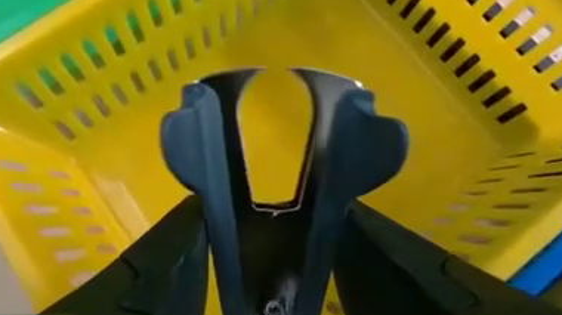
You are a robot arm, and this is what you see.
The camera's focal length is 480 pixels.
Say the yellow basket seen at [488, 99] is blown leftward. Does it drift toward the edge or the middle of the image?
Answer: The middle.
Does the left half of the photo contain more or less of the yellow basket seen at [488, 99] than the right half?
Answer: Less.
